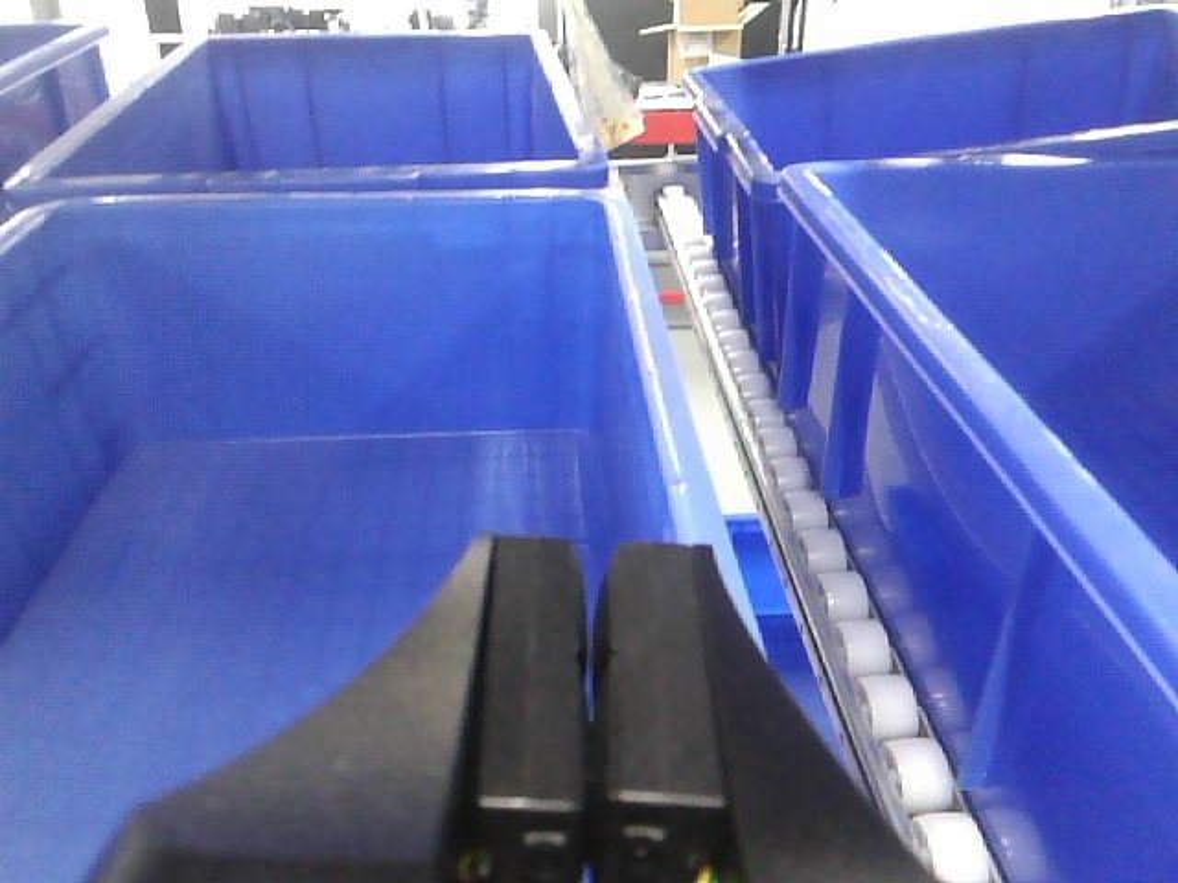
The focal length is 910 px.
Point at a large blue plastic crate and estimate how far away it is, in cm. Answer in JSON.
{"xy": [313, 111], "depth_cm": 94.5}
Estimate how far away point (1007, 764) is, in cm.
35.8
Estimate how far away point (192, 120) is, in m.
0.849
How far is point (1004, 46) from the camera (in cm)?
85.9
